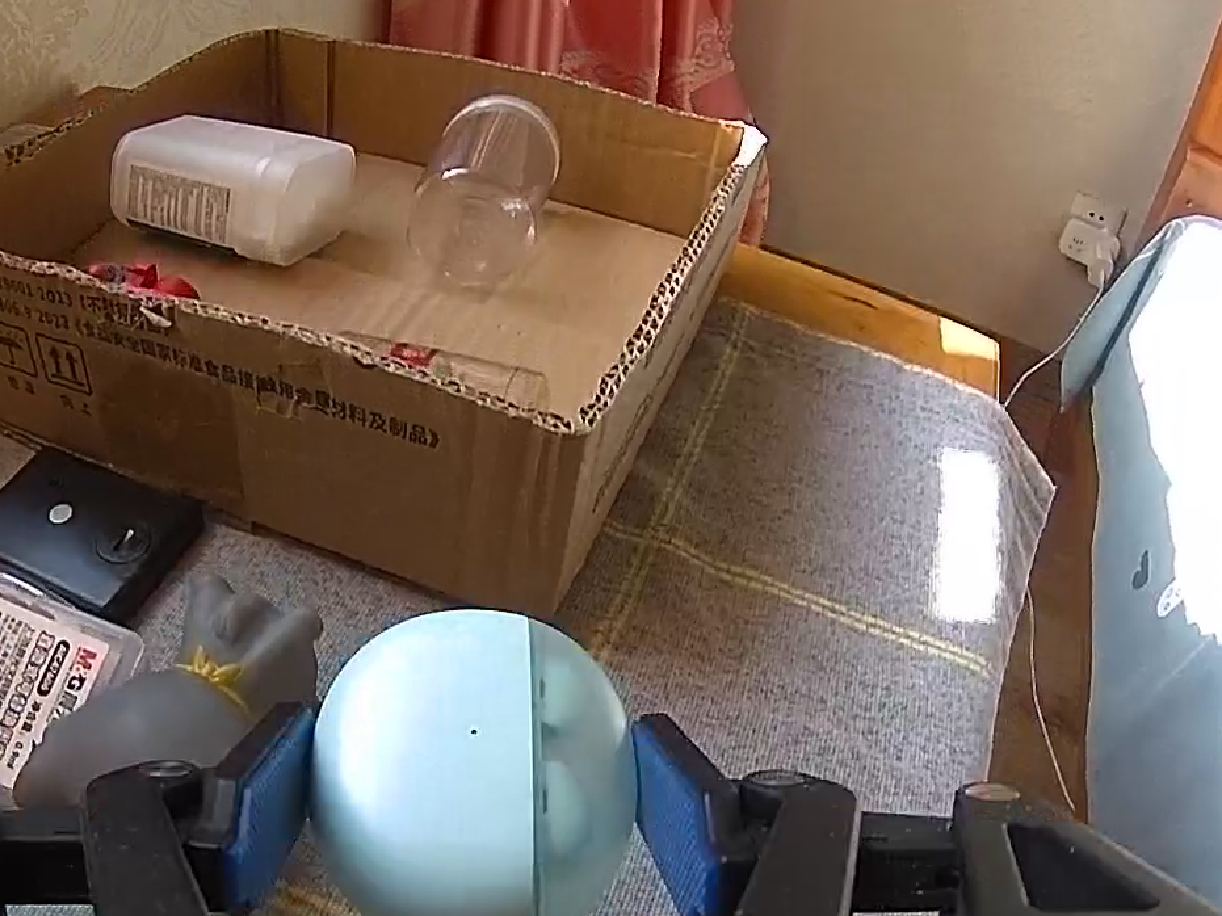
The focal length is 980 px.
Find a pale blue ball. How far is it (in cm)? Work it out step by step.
Pixel: (474, 773)
Edges: (314, 774), (635, 784)
Size in pixels = sqrt((635 - 314)^2 + (784 - 774)^2) = 321 px
Actual size: about 4.4 cm
Distance = focal length * actual size / size in pixels = 980 * 4.4 / 321 = 13.4 cm
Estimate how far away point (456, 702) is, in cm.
13.1
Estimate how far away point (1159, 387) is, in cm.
88.1
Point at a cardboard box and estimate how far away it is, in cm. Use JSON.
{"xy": [240, 400], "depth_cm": 26.1}
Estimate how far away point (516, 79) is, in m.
0.42
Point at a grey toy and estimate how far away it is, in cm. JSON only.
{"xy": [247, 655], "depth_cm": 22.0}
